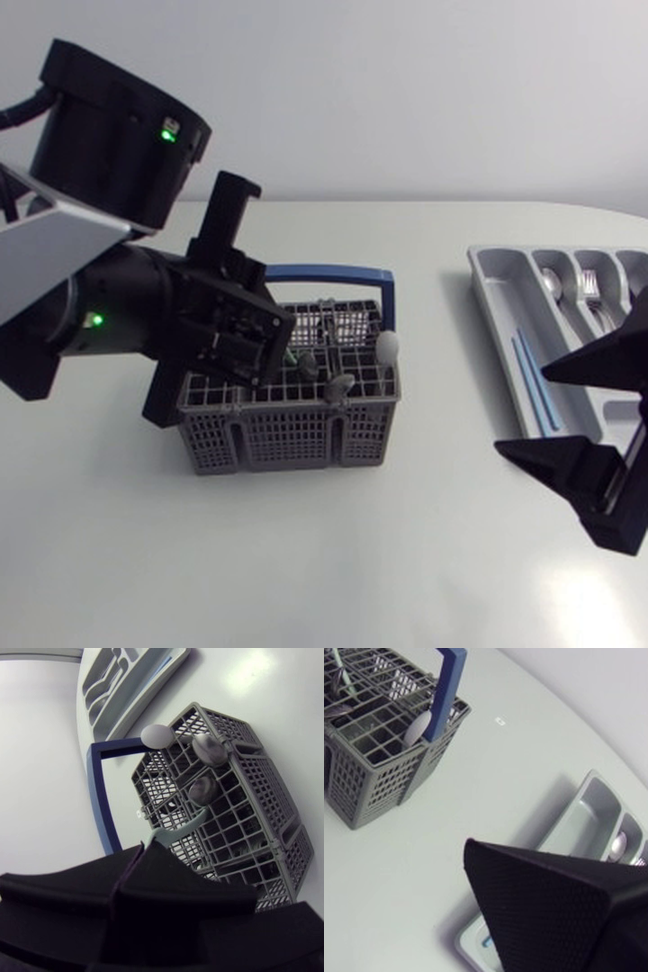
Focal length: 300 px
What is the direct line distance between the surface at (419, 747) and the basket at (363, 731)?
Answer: I get 2.0 in.
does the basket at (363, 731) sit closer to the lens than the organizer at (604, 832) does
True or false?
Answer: true
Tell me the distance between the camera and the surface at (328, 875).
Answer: The surface at (328, 875) sits about 10.7 in away.
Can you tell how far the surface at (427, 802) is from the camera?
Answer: 14.8 in from the camera.
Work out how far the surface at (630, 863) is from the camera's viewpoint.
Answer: 17.7 in, roughly.
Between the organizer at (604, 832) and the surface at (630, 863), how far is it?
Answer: I get 2.7 in.
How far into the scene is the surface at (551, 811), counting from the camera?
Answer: That's 18.8 in.
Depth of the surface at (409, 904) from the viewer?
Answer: Close to 11.9 in.
